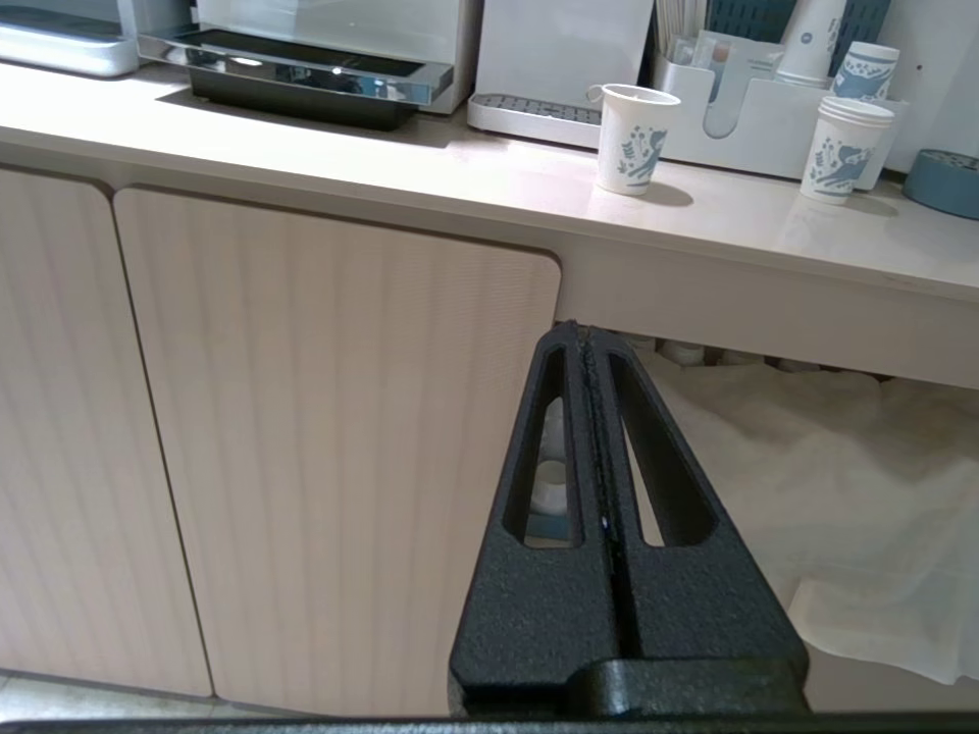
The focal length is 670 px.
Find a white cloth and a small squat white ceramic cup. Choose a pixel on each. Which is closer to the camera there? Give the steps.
White cloth: at (897, 482), depth ≈ 84.5 cm
Small squat white ceramic cup: at (853, 123), depth ≈ 68.5 cm
Comparison: 68.5 < 84.5
Closer to the camera: small squat white ceramic cup
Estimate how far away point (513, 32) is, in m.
0.771
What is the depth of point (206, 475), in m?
0.757
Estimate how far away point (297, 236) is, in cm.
58.6
